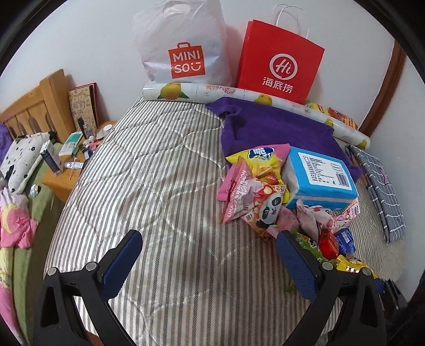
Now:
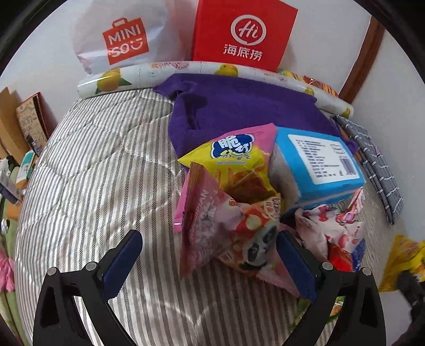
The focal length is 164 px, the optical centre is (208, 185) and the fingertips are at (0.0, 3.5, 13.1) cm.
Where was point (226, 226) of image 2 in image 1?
[253, 189]
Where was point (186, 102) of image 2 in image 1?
[233, 122]
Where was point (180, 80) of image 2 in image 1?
[228, 103]
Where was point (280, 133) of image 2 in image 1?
[292, 150]
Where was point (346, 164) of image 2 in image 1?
[341, 178]
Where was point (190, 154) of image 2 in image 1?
[234, 155]
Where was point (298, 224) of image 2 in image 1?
[298, 211]
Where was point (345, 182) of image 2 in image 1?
[337, 189]
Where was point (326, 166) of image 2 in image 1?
[322, 175]
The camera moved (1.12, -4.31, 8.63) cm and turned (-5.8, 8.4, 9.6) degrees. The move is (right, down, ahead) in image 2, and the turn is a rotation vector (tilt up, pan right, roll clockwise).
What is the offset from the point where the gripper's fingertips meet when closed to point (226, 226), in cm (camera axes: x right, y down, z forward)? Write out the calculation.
Same point in image 1: (253, 189)
Lens distortion: small
Without the rotation = (253, 189) rotated by (5.8, -8.4, -9.6) degrees = (227, 167)
Parallax in y = 167 − 226 = -59 px
Pixels from centre = 167 − 185 = -18 px
Depth = (focal length × move down − pixels from centre × move ahead) ÷ parallax = (164 × (-4.31) − (-18) × 8.63) ÷ (-59) = (-706.84 − (-155.34)) ÷ (-59) = -551.5 ÷ (-59) = 9.3 cm
Right of the camera = (x − centre x) × depth ÷ focal length = (226 − 208) × 9.3 ÷ 164 = 1.0 cm
Down from the camera = (y − centre y) × depth ÷ focal length = (226 − 185) × 9.3 ÷ 164 = 2.3 cm
Offset = (right, down, depth) − fingertips = (1.0, 2.3, 9.3) − (0.0, 3.5, 13.1) = (1.0, -1.2, -3.8) cm
Between the fingers? no
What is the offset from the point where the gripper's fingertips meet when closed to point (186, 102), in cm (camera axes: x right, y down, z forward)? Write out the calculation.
Same point in image 1: (233, 122)
Lens distortion: too large to triangulate
Depth ≈ 20.7 cm
Right of the camera ≈ -3.1 cm
Down from the camera ≈ -11.6 cm
Offset = (right, down, depth) − fingertips = (-3.1, -11.6, 20.7) − (0.0, 3.5, 13.1) = (-3.1, -15.1, 7.6) cm
Between the fingers? no
